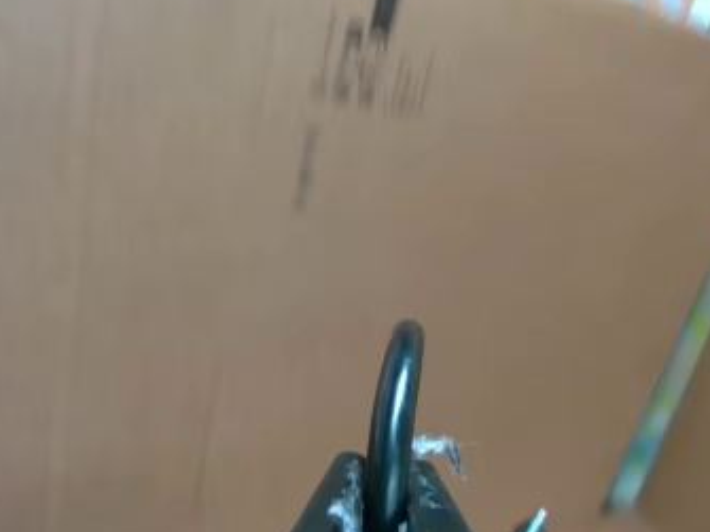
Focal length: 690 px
Question: Which is the closer of the two, the point at (x=607, y=352) or the point at (x=424, y=318)?
Answer: point at (x=424, y=318)

Question: How far off is the cardboard wall at (x=140, y=246) from whoever took this picture? Measure in meters. Number only.
Answer: 0.579

Question: At what distance from the camera does the point at (x=367, y=242) appear? Measure in meters. Number only.
Answer: 0.681

Question: Checking: how far is the point at (x=429, y=240) from my camera right now? Measure in meters. Number only.
Answer: 0.716

